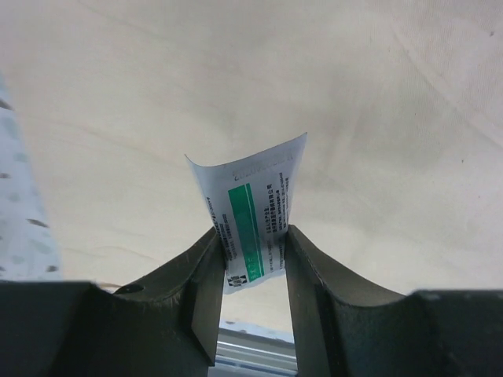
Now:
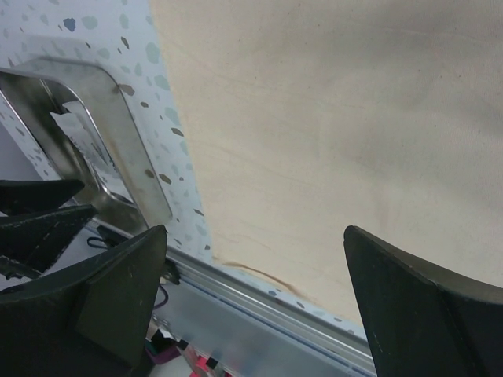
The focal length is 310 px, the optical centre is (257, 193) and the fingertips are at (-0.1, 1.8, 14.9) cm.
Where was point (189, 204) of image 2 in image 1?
[20, 213]
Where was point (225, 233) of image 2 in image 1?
[86, 247]
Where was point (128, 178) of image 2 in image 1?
out of view
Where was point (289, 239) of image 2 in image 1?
[180, 246]
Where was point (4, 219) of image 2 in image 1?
out of view
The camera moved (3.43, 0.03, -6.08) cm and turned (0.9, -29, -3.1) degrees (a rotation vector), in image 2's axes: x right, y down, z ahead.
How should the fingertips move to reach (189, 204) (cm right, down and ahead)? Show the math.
Same point in image 1: (20, 213)
Lens distortion: small, but there's too little parallax to triangulate reliably
Depth ≈ 38.7 cm
Right of the camera = (x - centre x) * depth / focal length = (189 - 257) * 38.7 / 310 = -8.5 cm
Down from the camera = (y - centre y) * depth / focal length = (204 - 193) * 38.7 / 310 = 1.4 cm
Offset = (right, down, depth) - fingertips = (-8.5, 1.4, 38.7) - (-0.1, 1.8, 14.9) = (-8.4, -0.4, 23.8) cm
Between the fingers? no
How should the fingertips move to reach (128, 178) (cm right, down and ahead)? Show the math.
Same point in image 1: out of view, so can't triangulate
Depth ≈ 34.1 cm
Right of the camera = (x - centre x) * depth / focal length = (128 - 257) * 34.1 / 310 = -14.2 cm
Down from the camera = (y - centre y) * depth / focal length = (178 - 193) * 34.1 / 310 = -1.6 cm
Offset = (right, down, depth) - fingertips = (-14.2, -1.6, 34.1) - (-0.1, 1.8, 14.9) = (-14.1, -3.4, 19.2) cm
Between the fingers? no
